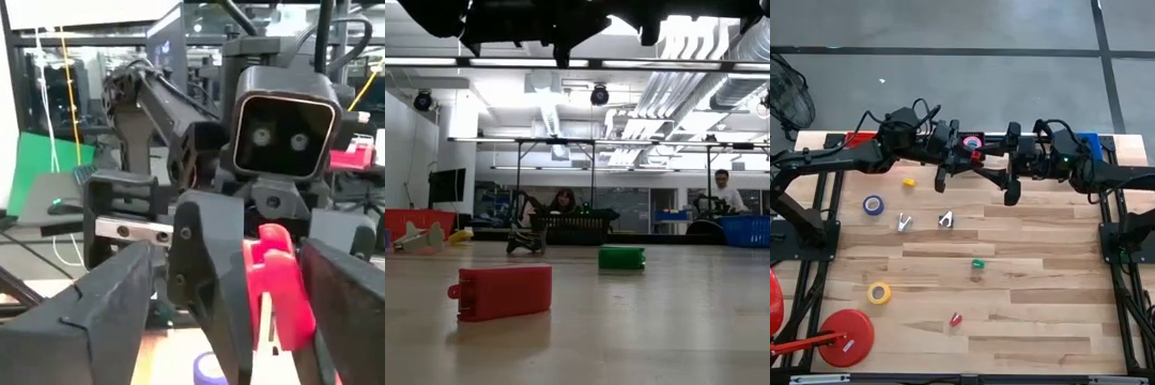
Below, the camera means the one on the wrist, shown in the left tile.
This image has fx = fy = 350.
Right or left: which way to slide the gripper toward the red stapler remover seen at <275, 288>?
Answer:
Right.
